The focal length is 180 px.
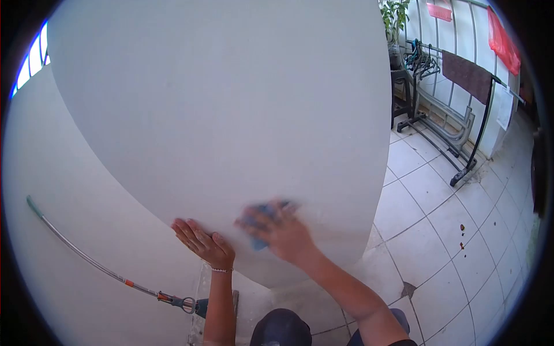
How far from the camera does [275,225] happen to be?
1.025ft

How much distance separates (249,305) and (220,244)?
73.6 centimetres

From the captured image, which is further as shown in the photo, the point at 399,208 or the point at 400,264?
the point at 399,208

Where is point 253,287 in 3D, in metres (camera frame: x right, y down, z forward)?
(-0.119, 0.643, 0.837)

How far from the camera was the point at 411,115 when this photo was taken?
1211 millimetres

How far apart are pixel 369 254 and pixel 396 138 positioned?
94.5 cm

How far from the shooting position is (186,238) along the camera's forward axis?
1.000 feet

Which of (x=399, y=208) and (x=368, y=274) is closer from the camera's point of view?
(x=368, y=274)

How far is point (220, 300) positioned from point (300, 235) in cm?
25.5

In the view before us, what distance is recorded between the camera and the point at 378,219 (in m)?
0.80

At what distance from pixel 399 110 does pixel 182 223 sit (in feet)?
5.24

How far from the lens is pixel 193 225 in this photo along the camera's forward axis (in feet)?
0.95

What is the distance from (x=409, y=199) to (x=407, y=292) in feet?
1.72

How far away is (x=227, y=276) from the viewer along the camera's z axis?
1.161 ft

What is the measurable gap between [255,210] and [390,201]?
881 mm

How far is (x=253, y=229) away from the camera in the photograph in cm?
31.2

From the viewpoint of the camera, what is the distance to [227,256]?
1.123ft

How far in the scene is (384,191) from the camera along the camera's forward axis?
910 mm

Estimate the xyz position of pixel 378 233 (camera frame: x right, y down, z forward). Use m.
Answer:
(0.525, 0.308, 0.748)

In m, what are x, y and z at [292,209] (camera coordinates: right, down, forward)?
(0.031, 0.063, 0.303)
